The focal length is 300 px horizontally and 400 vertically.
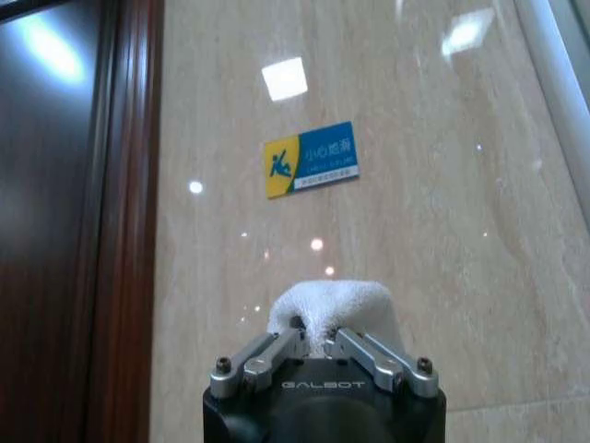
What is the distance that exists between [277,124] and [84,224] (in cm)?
41.9

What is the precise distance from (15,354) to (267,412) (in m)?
0.620

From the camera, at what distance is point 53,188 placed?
0.602 meters

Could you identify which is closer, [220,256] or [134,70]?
[220,256]

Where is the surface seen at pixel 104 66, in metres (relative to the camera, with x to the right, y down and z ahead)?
(-0.369, -0.226, 0.559)

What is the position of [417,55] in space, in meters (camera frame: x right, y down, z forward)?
(0.155, -0.169, 0.394)

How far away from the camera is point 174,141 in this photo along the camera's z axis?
433 millimetres

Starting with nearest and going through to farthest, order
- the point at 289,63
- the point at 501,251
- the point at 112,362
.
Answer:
the point at 501,251 → the point at 112,362 → the point at 289,63

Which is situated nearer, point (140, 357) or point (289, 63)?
point (140, 357)

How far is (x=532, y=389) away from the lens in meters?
0.288

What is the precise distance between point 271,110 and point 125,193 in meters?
0.220

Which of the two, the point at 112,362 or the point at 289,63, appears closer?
the point at 112,362

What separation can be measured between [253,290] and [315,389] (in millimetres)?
241

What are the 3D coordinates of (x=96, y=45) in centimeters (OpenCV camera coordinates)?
(-40.3, -26.8, 58.6)

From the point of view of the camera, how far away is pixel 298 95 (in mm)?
412

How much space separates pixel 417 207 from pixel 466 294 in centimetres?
8.8

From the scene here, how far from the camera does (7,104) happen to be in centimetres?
63.9

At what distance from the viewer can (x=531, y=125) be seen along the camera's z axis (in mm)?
347

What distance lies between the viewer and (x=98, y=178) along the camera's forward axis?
559 mm

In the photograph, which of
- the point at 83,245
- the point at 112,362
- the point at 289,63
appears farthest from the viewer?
the point at 83,245

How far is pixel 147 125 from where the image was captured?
42.5cm

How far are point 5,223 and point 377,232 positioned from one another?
0.682 m

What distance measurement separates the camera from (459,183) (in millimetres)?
346
